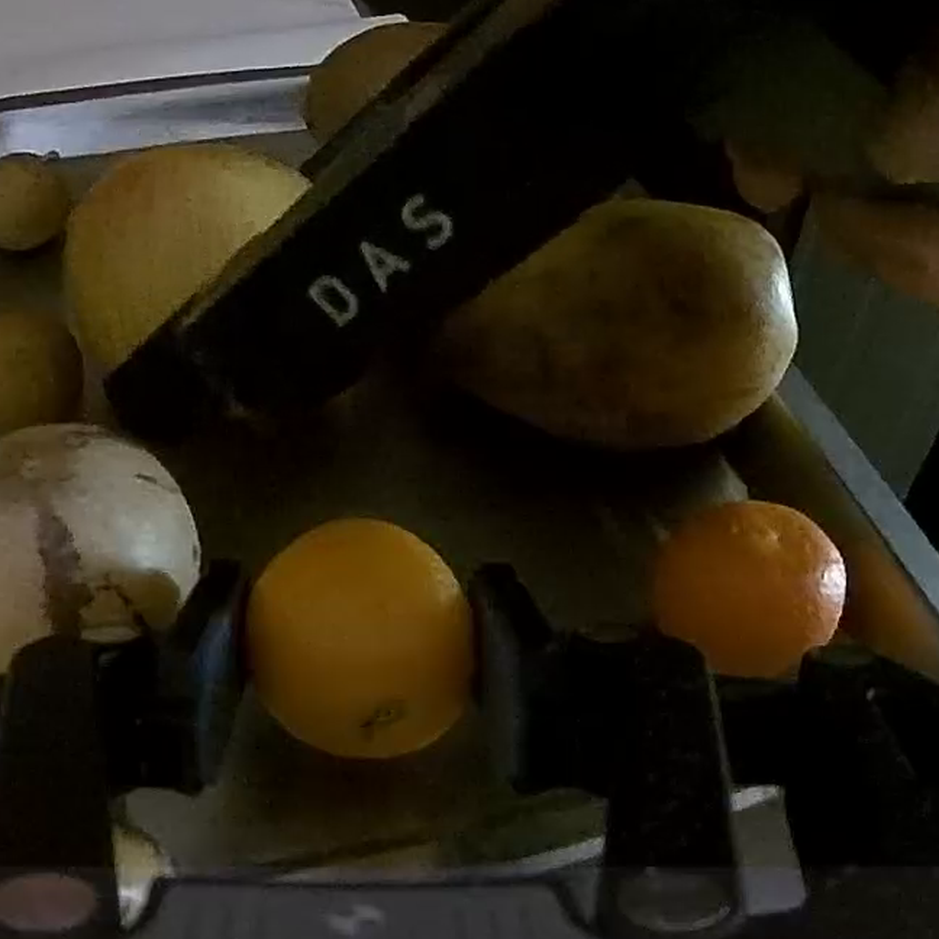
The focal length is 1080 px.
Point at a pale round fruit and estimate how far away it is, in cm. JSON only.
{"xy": [167, 218], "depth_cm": 20.6}
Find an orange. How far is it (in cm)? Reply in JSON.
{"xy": [360, 623], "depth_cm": 12.7}
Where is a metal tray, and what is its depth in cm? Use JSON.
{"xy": [464, 478], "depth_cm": 22.0}
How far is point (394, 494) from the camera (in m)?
0.22
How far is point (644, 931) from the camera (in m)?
0.06
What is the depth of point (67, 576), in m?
0.15
